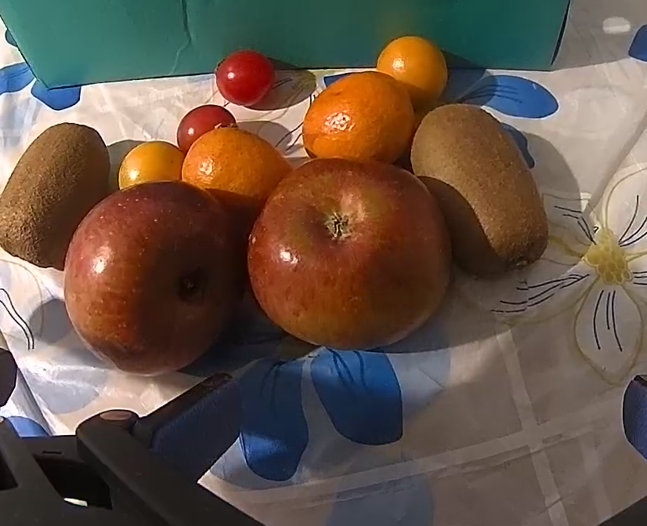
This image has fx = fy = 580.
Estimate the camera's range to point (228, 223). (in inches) About 7.7 inches.
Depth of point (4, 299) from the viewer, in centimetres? About 24.0 centimetres.
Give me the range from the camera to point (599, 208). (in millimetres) About 224 millimetres.
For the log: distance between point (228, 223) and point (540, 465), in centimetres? About 13.5 centimetres.
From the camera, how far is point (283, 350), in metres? About 0.214 metres.
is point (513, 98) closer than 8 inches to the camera Nope.
